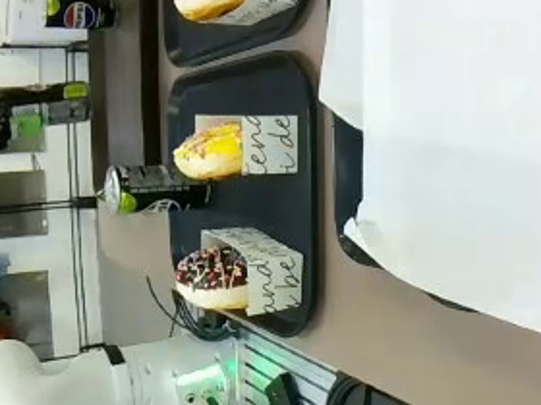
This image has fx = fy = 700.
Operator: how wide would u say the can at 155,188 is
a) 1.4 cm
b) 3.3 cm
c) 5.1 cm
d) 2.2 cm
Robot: c
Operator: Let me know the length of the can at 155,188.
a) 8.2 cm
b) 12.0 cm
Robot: b
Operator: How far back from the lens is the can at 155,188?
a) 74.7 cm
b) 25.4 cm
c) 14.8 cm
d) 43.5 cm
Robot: a
